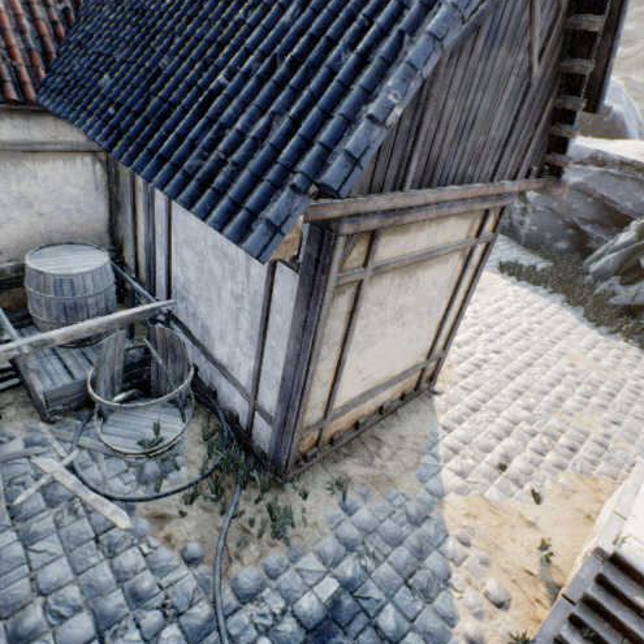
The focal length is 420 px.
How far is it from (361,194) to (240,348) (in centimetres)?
222

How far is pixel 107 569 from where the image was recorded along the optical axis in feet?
11.6

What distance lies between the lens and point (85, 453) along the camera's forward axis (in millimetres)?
4377

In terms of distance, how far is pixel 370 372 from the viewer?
15.5ft

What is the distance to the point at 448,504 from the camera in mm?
4749

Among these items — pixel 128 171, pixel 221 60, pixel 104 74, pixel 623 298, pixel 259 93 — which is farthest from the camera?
pixel 623 298

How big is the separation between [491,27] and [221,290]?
3311 millimetres

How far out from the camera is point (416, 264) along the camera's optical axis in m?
4.17

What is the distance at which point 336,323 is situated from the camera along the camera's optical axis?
3685 mm

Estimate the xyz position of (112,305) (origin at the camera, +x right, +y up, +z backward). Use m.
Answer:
(-2.85, 0.24, -5.58)

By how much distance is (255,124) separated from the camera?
2642mm

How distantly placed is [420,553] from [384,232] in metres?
3.15

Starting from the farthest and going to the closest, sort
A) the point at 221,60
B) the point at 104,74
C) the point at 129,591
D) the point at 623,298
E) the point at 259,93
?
the point at 623,298 > the point at 104,74 > the point at 129,591 > the point at 221,60 > the point at 259,93

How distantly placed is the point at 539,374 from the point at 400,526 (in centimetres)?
430

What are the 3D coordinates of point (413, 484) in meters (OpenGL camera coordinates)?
(1.03, -1.85, -4.87)

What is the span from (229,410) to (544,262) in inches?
435

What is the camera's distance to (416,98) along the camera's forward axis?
293 centimetres

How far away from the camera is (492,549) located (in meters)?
4.40

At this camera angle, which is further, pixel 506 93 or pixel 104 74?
pixel 104 74

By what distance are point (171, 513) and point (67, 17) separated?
5941 millimetres

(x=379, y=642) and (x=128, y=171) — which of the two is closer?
(x=379, y=642)

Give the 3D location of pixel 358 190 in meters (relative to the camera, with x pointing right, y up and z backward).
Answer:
(0.26, 0.96, -3.01)

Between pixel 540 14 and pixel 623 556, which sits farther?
pixel 623 556
